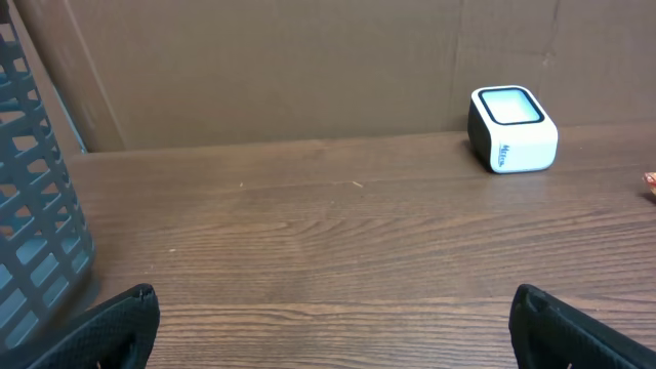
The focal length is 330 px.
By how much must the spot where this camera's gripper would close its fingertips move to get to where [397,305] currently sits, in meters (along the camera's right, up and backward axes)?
(0.060, -0.072, -0.197)

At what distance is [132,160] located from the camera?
618 millimetres

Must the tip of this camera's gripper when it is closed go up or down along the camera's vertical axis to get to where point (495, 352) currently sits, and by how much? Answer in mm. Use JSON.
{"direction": "down", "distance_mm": 91}

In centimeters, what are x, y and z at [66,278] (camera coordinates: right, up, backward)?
(-23.1, -8.1, -28.8)

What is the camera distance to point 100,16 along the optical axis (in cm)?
58.3

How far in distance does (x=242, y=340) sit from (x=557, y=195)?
0.398m

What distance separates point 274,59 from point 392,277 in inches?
17.29

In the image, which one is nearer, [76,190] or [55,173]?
[55,173]

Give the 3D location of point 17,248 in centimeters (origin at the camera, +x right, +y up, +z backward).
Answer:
(-22.7, -4.6, -24.0)

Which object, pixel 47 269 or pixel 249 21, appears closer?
pixel 47 269

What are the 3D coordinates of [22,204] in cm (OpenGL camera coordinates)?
(-22.7, -1.4, -24.3)

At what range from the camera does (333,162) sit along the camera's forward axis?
21.23 inches

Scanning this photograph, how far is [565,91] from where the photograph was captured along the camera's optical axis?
0.564 metres

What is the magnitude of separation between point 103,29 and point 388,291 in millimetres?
664

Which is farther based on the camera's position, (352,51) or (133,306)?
(352,51)

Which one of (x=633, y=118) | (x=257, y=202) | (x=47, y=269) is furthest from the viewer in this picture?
(x=633, y=118)

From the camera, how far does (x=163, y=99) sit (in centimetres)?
65.2

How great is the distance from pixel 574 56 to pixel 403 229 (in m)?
0.435

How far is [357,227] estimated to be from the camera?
0.392m

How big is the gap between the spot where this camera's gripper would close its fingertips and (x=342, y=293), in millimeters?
224

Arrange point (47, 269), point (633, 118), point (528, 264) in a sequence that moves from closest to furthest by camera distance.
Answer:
point (47, 269)
point (528, 264)
point (633, 118)

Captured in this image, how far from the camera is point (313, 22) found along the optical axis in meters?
0.547

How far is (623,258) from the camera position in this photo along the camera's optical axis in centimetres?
31.5

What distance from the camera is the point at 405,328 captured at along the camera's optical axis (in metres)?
0.272

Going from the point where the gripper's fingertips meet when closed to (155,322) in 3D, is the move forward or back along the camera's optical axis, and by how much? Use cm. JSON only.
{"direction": "back", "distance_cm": 1.8}

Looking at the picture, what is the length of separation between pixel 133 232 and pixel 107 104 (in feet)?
1.293

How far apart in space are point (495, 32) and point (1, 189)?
0.629 metres
